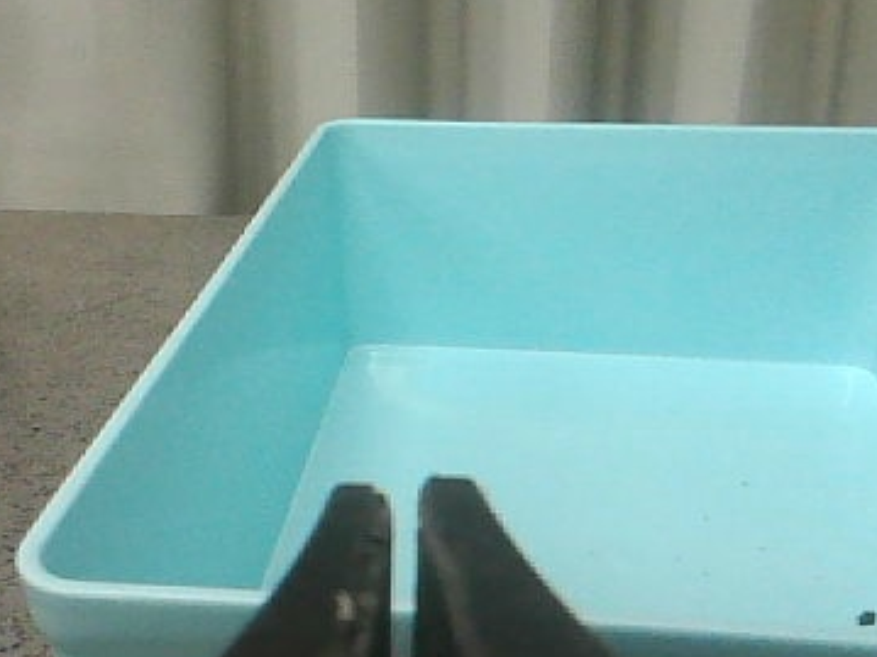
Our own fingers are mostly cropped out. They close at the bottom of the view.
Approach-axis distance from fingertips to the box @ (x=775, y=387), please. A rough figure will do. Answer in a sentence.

In the gripper's forward direction, the gap from the tips to the box @ (x=775, y=387) measures 0.33 metres.

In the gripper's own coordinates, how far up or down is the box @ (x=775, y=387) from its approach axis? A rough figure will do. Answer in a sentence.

The up/down offset of the box @ (x=775, y=387) from the tool axis, in the gripper frame, is 0.13 metres down.

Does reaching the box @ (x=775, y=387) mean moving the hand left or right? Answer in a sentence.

To center on the box @ (x=775, y=387), the arm must translate right.

